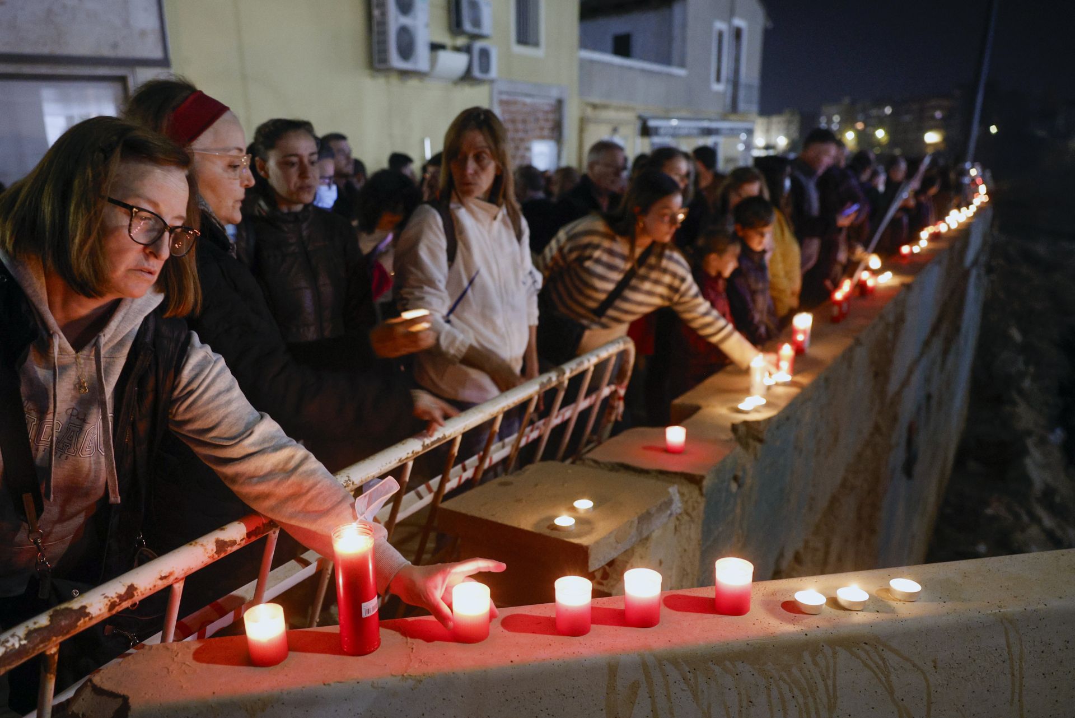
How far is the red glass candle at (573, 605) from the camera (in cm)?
198.4
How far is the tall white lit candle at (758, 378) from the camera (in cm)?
408.6
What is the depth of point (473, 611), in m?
1.926
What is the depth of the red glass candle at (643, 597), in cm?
203.7
